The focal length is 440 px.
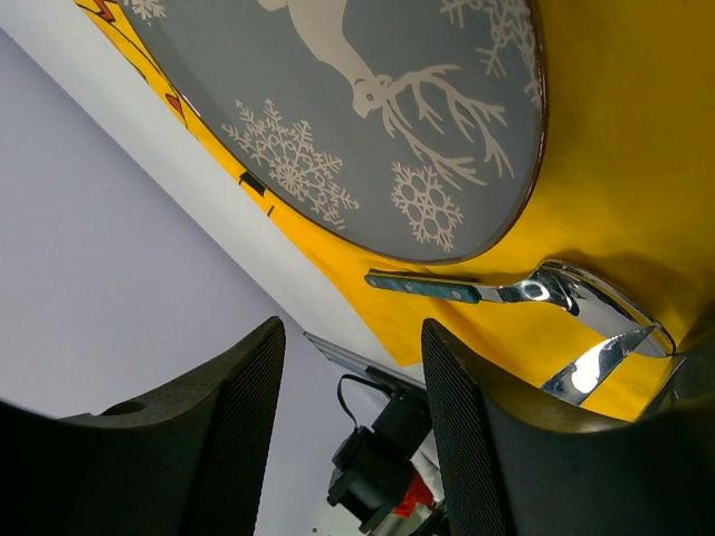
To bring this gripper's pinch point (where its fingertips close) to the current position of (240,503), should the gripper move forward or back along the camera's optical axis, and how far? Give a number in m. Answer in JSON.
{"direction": "back", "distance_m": 0.059}

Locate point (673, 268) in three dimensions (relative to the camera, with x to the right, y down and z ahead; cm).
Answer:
(10.0, 0.0, 13.8)

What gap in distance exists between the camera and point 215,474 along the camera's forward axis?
0.075 m

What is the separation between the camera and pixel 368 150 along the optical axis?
191 mm

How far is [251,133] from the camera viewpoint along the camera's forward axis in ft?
0.803

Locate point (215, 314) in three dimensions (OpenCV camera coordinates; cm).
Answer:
(-23.9, 7.7, 72.4)

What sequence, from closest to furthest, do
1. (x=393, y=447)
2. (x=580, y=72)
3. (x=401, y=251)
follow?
1. (x=580, y=72)
2. (x=401, y=251)
3. (x=393, y=447)

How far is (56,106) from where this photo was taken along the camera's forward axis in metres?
0.598

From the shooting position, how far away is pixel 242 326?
74.9 cm

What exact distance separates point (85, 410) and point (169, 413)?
0.709 m

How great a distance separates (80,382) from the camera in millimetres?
632

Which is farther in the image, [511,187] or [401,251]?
[401,251]

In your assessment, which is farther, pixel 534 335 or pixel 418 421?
pixel 418 421

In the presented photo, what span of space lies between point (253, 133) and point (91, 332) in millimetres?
541

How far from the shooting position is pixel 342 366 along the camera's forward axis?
772 millimetres

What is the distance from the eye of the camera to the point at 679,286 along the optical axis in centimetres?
14.2

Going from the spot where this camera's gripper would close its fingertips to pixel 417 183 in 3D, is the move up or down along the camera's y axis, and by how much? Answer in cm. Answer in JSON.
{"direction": "up", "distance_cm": 5.3}

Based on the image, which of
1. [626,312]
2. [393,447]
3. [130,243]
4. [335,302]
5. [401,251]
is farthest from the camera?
[130,243]

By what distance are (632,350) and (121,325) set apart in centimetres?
67.9

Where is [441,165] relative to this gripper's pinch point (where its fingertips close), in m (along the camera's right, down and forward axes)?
(0.034, -0.056, 0.013)

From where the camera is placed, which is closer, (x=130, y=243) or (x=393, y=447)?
(x=393, y=447)

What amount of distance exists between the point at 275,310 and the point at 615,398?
618 millimetres

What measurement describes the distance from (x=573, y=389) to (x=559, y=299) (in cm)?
3.5

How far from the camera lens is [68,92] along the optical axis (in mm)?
563

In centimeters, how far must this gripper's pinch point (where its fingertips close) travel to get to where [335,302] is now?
32.6

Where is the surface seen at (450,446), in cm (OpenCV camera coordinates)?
(2.0, 3.9, 9.6)

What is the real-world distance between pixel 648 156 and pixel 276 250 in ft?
1.279
